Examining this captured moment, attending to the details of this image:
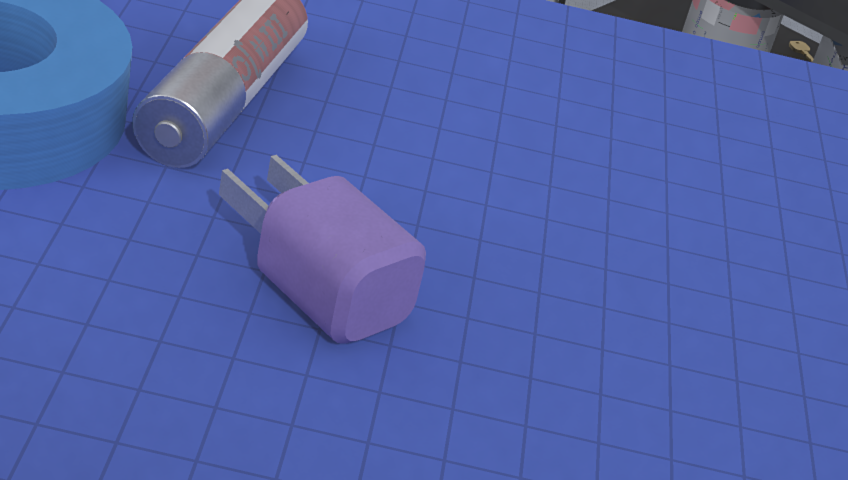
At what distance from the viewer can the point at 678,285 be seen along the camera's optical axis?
1.111ft

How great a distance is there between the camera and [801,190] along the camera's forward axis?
0.38 meters

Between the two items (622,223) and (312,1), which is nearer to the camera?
(622,223)

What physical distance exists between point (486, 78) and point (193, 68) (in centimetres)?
9.1

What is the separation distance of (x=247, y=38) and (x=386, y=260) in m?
0.09

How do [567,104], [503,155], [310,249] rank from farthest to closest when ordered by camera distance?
[567,104] > [503,155] > [310,249]

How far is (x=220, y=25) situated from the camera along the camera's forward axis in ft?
1.18

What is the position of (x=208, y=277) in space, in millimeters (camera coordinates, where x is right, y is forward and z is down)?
(-44, 308, 8)

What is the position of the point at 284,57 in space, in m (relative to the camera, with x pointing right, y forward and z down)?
(-0.035, 0.371, -0.045)

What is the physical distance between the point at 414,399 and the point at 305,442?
0.03m

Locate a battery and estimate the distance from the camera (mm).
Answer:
(217, 80), 338 mm

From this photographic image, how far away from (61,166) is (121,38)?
0.04 meters

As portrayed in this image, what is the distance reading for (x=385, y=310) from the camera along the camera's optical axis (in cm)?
29.9

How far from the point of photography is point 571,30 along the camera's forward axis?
0.43 meters

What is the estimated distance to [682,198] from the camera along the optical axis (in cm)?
36.9

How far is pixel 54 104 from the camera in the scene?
31.4cm

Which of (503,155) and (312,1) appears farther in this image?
(312,1)

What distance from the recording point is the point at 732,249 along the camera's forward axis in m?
0.35
